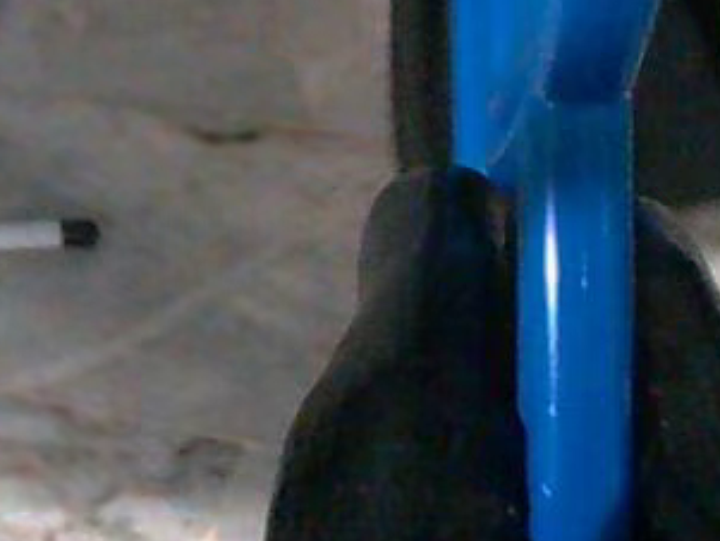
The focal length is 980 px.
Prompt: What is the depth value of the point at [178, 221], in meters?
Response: It's roughly 0.905m from the lens.

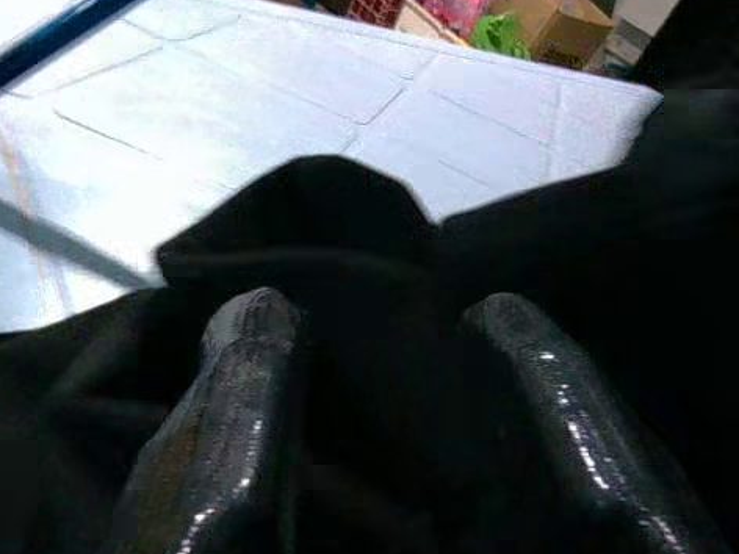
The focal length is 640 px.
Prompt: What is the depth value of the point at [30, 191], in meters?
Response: It's roughly 0.195m from the lens.

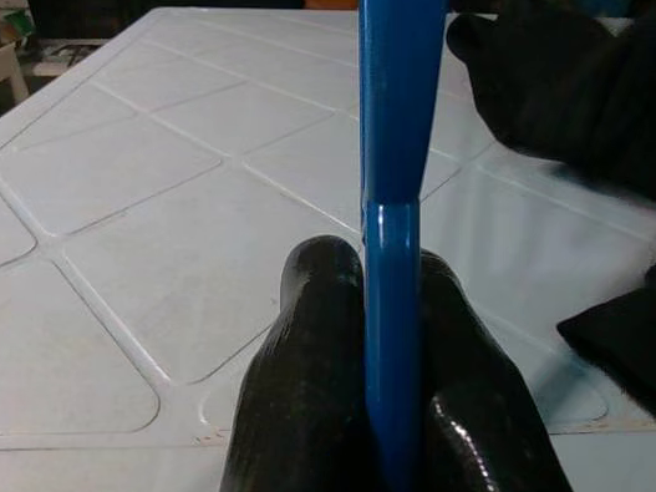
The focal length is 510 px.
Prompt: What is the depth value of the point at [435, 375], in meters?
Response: It's roughly 0.062m from the lens.

